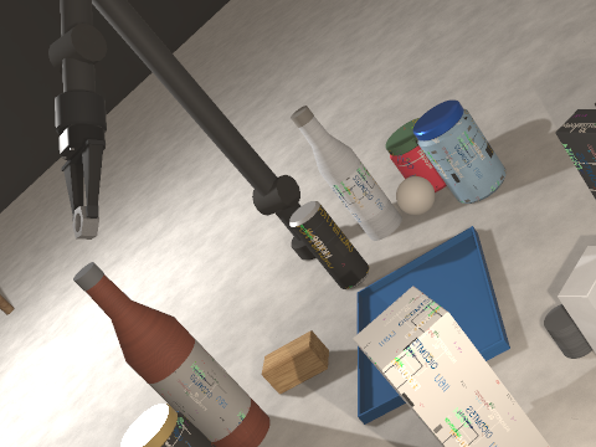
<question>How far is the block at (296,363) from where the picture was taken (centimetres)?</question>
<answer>104.7</answer>
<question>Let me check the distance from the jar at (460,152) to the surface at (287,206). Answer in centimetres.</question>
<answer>32.1</answer>
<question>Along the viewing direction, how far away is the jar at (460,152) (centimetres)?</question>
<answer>109.8</answer>
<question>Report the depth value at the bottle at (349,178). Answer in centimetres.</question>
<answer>119.6</answer>
